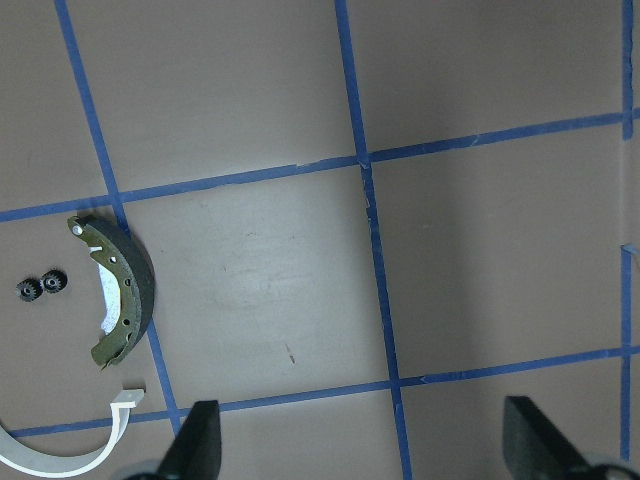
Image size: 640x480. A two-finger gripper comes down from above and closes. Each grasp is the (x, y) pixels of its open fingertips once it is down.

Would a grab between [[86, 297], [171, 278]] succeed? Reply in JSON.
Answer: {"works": true}

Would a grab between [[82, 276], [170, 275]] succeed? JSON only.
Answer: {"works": true}

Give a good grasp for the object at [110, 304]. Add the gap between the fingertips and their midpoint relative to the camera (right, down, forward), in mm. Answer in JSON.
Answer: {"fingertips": [[94, 289], [161, 286]], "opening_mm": 67, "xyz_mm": [-192, 46, 459]}

